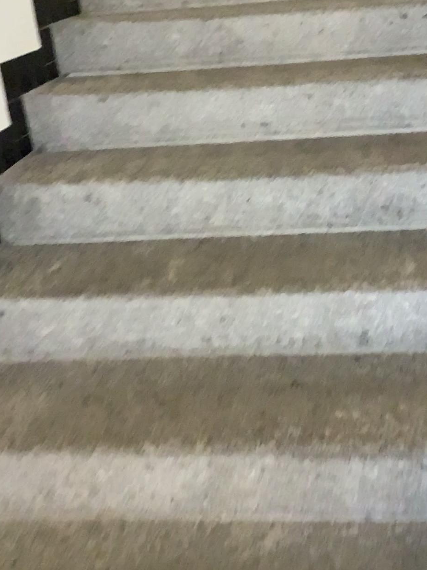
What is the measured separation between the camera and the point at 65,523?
1345mm

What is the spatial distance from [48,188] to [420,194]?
877mm

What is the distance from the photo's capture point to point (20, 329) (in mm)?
1584

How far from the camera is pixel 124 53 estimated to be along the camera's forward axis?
2.19 m

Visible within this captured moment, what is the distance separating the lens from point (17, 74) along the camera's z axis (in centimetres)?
195

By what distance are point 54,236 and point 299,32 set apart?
0.95 meters

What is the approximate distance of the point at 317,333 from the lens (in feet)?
4.88

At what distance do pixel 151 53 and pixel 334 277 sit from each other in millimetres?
1052

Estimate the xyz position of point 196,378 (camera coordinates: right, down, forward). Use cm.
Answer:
(-3, 18, 146)

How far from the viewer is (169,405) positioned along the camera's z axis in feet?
4.53

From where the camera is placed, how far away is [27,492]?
140 centimetres

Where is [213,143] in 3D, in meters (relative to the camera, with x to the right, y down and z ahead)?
(0.00, -0.37, 1.92)

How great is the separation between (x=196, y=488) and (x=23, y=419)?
0.34m

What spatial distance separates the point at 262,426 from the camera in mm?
1296

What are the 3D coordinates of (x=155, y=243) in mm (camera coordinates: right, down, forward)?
(-134, -96, 1695)

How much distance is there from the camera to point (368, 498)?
4.24 ft

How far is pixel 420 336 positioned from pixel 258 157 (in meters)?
0.61

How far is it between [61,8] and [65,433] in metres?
1.43
